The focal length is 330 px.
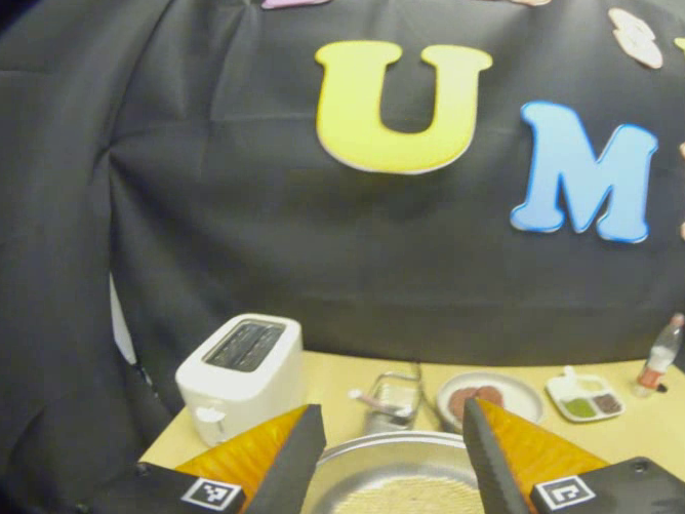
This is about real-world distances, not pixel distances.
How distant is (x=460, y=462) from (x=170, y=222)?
0.685 meters

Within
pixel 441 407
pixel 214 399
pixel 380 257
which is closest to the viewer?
pixel 214 399

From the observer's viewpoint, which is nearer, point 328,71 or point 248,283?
point 328,71

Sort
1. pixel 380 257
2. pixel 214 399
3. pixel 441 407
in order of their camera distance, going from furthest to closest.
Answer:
pixel 380 257 > pixel 441 407 > pixel 214 399

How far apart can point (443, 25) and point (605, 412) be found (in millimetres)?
848

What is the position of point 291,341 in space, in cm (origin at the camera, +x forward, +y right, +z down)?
(45.7, -7.6, 13.7)

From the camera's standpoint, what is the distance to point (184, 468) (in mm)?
75

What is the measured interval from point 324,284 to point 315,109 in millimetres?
365

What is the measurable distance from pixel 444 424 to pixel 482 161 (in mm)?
488

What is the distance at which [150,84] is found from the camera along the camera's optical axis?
0.528 metres

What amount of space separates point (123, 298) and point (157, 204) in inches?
12.59

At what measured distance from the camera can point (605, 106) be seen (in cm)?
42.2

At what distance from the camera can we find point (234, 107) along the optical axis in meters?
0.533

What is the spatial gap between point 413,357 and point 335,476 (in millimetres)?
393

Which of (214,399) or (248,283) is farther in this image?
(248,283)

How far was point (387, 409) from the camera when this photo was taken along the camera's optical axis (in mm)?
440

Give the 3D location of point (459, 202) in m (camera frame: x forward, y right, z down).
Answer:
(0.518, 0.195, -0.106)

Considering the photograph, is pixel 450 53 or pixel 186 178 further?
pixel 186 178

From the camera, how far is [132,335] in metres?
0.760

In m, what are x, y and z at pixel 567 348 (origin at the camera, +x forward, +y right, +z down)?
(0.569, 0.488, 0.230)

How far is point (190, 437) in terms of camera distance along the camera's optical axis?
389mm

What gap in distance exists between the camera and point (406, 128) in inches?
20.58

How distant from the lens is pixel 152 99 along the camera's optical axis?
1.765ft
